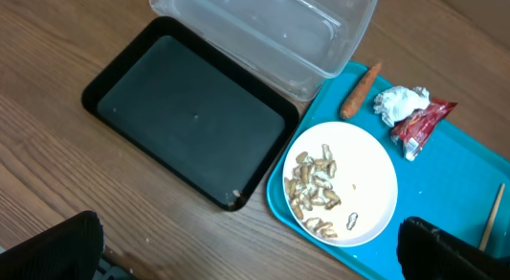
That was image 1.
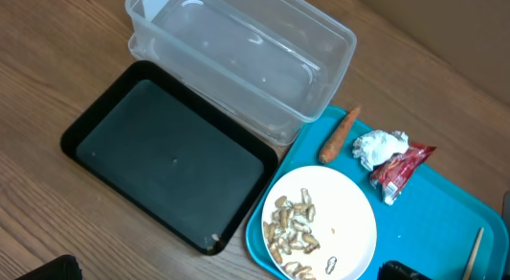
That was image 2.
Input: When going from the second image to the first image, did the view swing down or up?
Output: down
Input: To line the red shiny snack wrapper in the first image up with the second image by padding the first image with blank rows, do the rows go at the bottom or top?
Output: top
